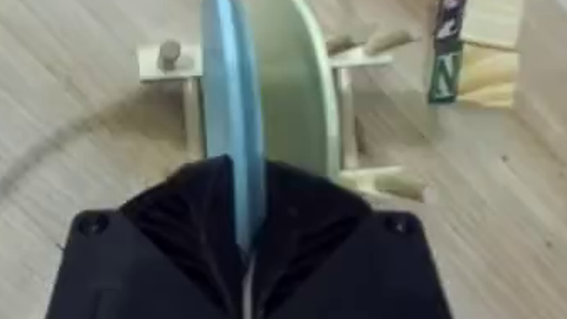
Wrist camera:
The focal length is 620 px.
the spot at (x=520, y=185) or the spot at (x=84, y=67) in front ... The spot at (x=84, y=67)
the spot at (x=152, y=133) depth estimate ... 301 millimetres
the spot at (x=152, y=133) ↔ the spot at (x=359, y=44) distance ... 113 millimetres
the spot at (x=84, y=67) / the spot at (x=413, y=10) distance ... 172 millimetres
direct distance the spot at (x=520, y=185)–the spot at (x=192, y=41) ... 192 millimetres
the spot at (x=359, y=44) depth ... 312 millimetres
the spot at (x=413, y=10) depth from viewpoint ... 328 millimetres
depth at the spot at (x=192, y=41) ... 303 millimetres
